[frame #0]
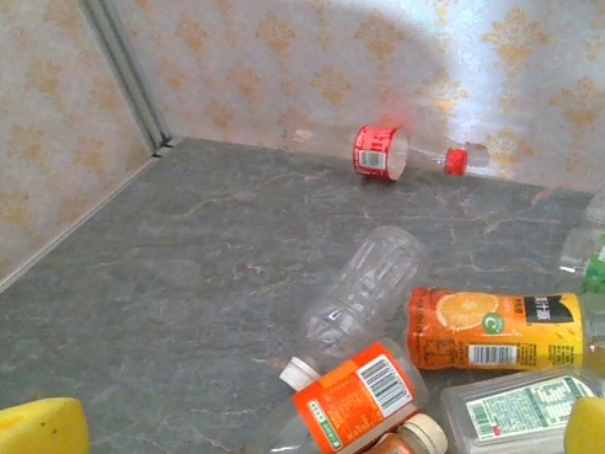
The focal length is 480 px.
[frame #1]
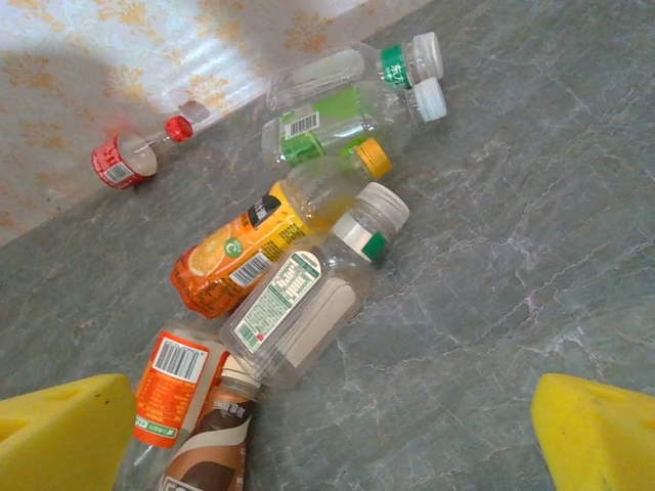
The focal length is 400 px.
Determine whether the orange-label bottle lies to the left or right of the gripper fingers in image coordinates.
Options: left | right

left

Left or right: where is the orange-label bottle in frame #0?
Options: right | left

right

